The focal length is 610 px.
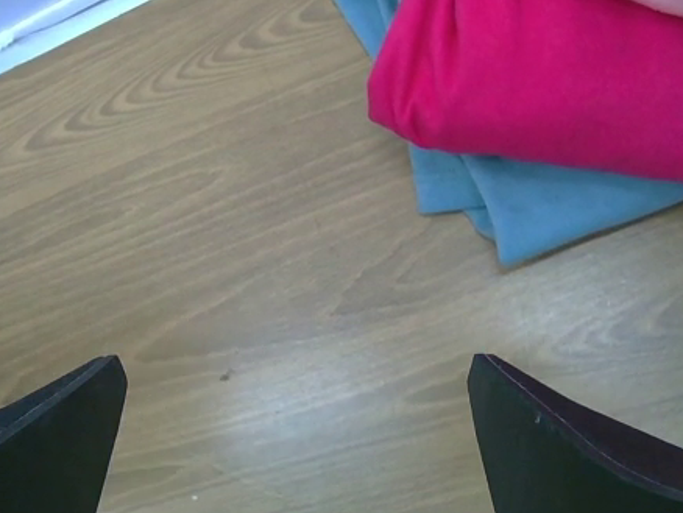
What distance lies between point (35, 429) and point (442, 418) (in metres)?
0.255

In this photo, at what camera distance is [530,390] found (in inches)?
4.61

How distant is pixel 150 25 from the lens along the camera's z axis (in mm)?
418

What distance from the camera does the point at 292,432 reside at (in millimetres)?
346

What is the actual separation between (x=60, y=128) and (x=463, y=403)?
0.327 m

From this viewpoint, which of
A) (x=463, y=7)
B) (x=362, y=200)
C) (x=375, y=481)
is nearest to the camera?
(x=463, y=7)

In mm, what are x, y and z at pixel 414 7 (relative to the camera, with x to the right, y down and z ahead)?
(33, -113, 286)

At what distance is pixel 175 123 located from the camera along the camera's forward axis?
400 mm

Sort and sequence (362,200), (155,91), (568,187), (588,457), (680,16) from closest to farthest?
1. (588,457)
2. (680,16)
3. (568,187)
4. (362,200)
5. (155,91)

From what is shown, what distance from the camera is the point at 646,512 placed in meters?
0.070

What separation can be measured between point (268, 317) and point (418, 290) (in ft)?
0.294

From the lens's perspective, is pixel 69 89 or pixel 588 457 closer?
pixel 588 457

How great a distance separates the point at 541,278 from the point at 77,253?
29.4 centimetres

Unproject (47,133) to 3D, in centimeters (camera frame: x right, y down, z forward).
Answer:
(-20.8, -8.7, 42.7)

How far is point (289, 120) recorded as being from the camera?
1.242 feet

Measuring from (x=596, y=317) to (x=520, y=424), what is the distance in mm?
222

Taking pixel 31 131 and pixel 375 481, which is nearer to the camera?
pixel 375 481

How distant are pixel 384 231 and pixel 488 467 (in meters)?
0.225

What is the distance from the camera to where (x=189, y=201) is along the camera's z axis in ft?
1.272

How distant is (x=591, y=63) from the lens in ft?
0.825

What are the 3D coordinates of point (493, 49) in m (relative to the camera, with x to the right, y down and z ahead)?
(0.063, -0.086, 0.262)

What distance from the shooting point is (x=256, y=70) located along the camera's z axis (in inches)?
15.36

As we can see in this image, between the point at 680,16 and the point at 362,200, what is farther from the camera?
the point at 362,200
